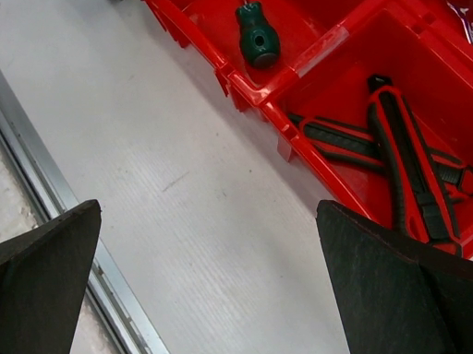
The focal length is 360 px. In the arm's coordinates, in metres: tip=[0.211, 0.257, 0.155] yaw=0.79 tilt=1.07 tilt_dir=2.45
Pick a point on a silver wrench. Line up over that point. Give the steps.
Silver wrench: at (464, 6)
Where the gripper would land: (243, 224)
Gap right in the picture: about 0.198 m
Gap up in the picture: about 0.181 m
Picture right, in the arm's axes = (cos(yaw), sin(yaw)) = (cos(0.79), sin(0.79)) = (0.704, 0.710)
Picture up, in the arm's axes = (-sin(yaw), cos(yaw)) = (-0.710, 0.704)
Move = gap right * picture right + gap up * picture up = 0.198 * (0.704, 0.710) + 0.181 * (-0.710, 0.704) = (0.011, 0.268) m
Target = tip + move = (0.211, 0.257) + (0.011, 0.268) = (0.222, 0.525) m
Length of the move = sqrt(0.011^2 + 0.268^2) = 0.268 m
Already lined up (within 0.02 m)? 0.268 >= 0.02, so no
